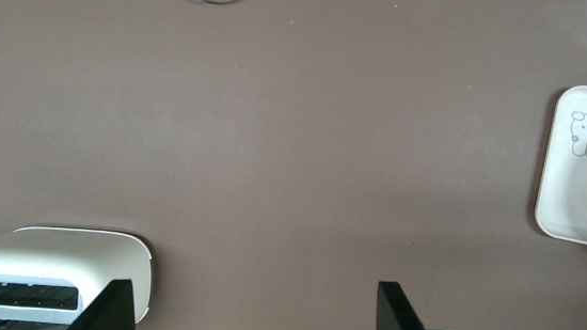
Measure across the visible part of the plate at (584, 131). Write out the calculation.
True size: about 22.3 cm
Edge pixels: (576, 87), (576, 241)
Apparent size = 241 - 87 = 154 px
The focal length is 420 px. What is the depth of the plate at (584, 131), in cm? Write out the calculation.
Depth = focal length * true size / apparent size = 420 * 22.3 / 154 = 60.8 cm
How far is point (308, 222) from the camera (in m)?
0.604
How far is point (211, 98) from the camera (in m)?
0.613
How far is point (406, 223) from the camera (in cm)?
60.0
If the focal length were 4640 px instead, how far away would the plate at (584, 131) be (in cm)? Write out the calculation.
Depth = focal length * true size / apparent size = 4640 * 22.3 / 154 = 671.9 cm
